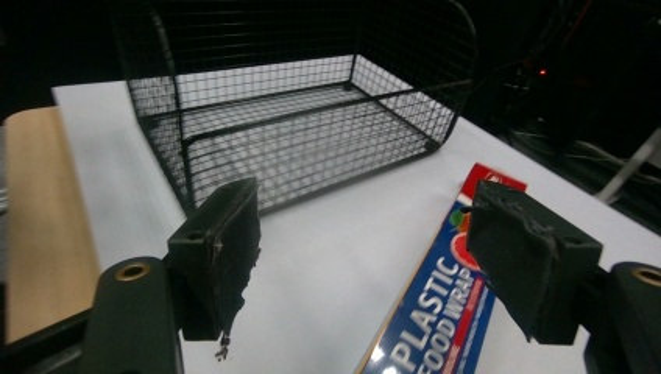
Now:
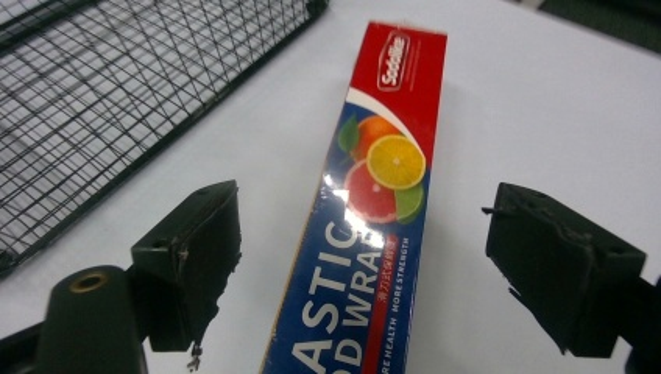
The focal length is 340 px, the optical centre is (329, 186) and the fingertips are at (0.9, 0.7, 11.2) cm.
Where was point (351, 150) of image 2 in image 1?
[458, 225]
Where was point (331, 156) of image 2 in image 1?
[444, 225]
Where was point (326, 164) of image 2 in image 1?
[440, 228]
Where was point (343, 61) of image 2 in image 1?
[445, 184]
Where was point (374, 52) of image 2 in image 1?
[477, 179]
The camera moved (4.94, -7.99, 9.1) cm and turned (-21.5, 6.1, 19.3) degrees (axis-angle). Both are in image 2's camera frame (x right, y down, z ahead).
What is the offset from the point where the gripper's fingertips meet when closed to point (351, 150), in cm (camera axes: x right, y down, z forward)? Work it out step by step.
In image 1: (458, 225)
Lens distortion: small
Without the rotation = (458, 225) rotated by (21.5, -6.1, -19.3) degrees = (408, 58)
Shift in y = 58 - 150 = -92 px
Pixels from centre = 58 - 186 = -128 px
Depth = (focal length * move down - pixels from centre * move ahead) / shift = (340 * (-7.99) - (-128) * 9.1) / (-92) = (-2716.6 - (-1164.8)) / (-92) = -1551.8 / (-92) = 16.9 cm
Right of the camera = (x - centre x) * depth / focal length = (351 - 329) * 16.9 / 340 = 1.1 cm
Down from the camera = (y - centre y) * depth / focal length = (150 - 186) * 16.9 / 340 = -1.8 cm
From the fingertips = (right, down, depth) - fingertips = (1.1, -1.8, 16.9) - (0.9, 0.7, 11.2) = (0.2, -2.5, 5.7) cm
Is that point where the fingertips would close? no
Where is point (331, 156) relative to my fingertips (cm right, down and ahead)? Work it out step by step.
In image 1: (444, 225)
Lens distortion: small
Without the rotation = (444, 225) rotated by (21.5, -6.1, -19.3) degrees = (394, 63)
Shift in y = 63 - 156 = -93 px
Pixels from centre = 63 - 186 = -123 px
Depth = (focal length * move down - pixels from centre * move ahead) / shift = (340 * (-7.99) - (-123) * 9.1) / (-93) = (-2716.6 - (-1119.3)) / (-93) = -1597.3 / (-93) = 17.2 cm
Right of the camera = (x - centre x) * depth / focal length = (331 - 329) * 17.2 / 340 = 0.1 cm
Down from the camera = (y - centre y) * depth / focal length = (156 - 186) * 17.2 / 340 = -1.5 cm
From the fingertips = (right, down, depth) - fingertips = (0.1, -1.5, 17.2) - (0.9, 0.7, 11.2) = (-0.8, -2.2, 6.0) cm
Is that point where the fingertips would close? no
